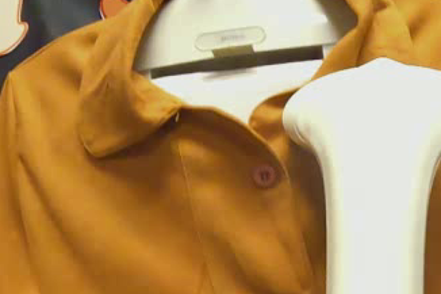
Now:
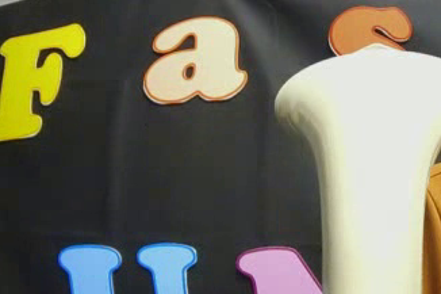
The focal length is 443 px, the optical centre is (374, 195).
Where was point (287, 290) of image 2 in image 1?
hidden
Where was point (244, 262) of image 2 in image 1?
hidden
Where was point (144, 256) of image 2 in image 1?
out of view
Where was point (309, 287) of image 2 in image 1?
hidden
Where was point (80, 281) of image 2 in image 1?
out of view
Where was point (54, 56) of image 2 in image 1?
out of view
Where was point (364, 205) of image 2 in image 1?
moved
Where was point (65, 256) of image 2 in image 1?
out of view
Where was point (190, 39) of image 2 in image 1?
out of view
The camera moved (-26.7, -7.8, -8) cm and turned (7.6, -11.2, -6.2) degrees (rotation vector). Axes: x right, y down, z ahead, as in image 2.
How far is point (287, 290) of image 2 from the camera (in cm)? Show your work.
Match in image 1: hidden, so can't triangulate
Depth by eye ≈ 85.2 cm
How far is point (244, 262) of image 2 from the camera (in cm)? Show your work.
Match in image 1: hidden, so can't triangulate
Depth by eye ≈ 84.2 cm
